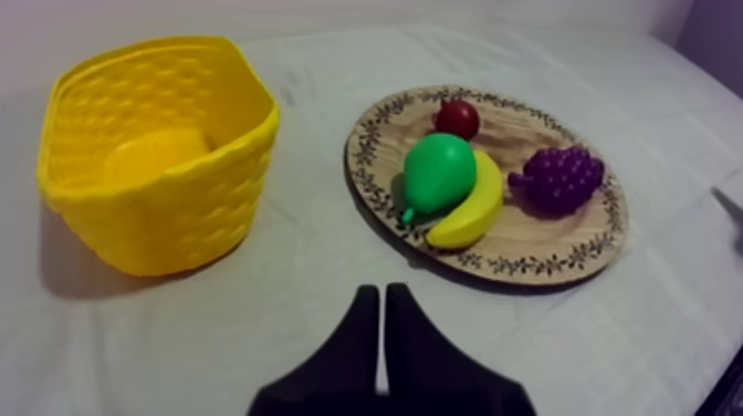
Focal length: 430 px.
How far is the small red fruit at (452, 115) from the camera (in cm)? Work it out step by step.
Real span: about 4.7 cm
Opposite edges: (438, 112), (479, 123)
Span in pixels = sqrt((479 - 438)^2 + (123 - 112)^2) = 42 px
Depth = focal length * real span / span in pixels = 430 * 4.7 / 42 = 48.1 cm
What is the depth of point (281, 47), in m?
0.62
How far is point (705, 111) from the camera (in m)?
0.73
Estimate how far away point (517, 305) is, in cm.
33.6
